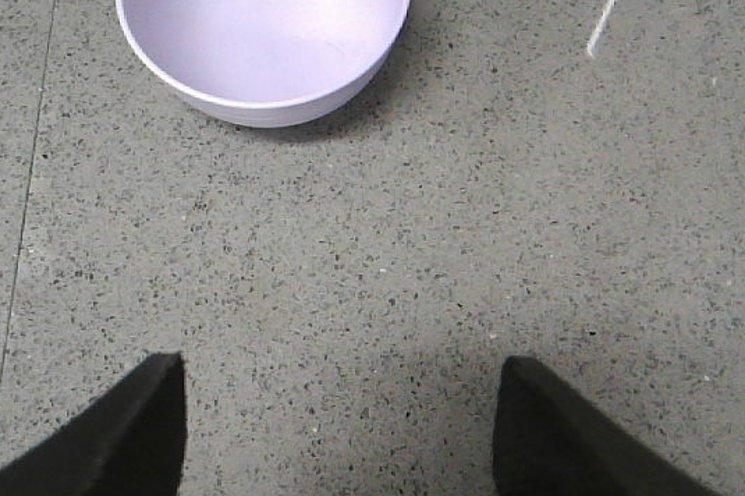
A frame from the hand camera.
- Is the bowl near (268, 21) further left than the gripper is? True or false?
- true
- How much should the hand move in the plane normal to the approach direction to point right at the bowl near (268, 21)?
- You'd move 1.5 in to the left and 1.7 in up.
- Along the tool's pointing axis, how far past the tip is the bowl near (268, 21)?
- 10.9 in along the approach axis.
